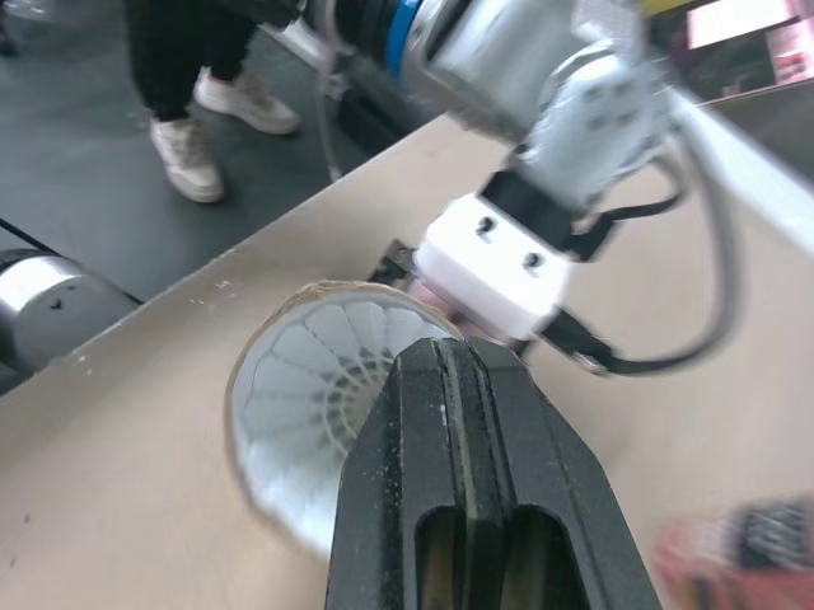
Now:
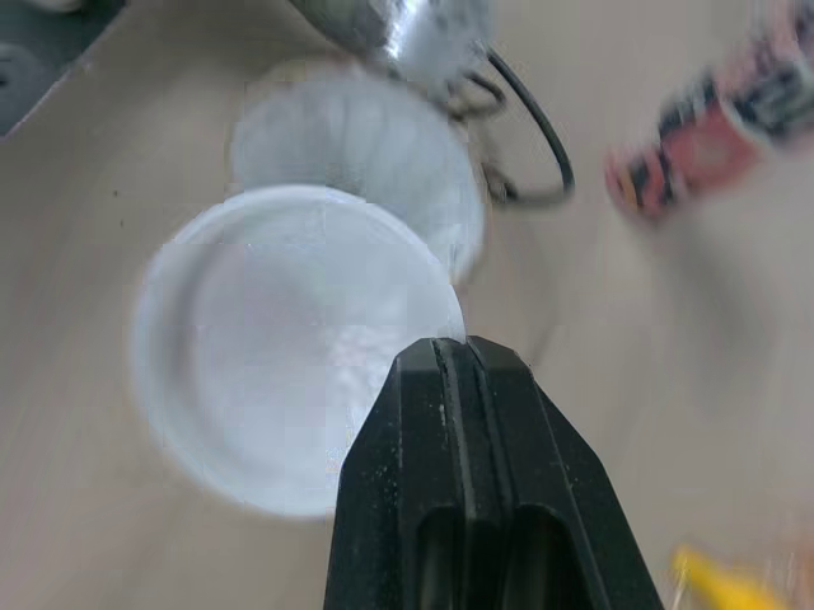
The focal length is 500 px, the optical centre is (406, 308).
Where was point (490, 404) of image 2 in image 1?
on the gripper
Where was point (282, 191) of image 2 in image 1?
moved
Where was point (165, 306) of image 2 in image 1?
moved
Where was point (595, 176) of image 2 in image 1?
hidden
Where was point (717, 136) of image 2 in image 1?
[790, 589]
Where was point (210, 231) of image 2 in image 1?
moved
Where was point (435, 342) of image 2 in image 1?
on the gripper
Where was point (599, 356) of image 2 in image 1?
out of view
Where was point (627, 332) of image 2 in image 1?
out of view
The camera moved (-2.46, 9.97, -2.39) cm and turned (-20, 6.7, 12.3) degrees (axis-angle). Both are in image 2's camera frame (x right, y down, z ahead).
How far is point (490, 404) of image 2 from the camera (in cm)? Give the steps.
Match in image 1: it moves with the camera, so can't triangulate
Depth by eye ≈ 6.8 cm
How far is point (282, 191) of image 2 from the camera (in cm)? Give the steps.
Match in image 1: it moved, so can't triangulate
Depth by eye ≈ 9.5 cm
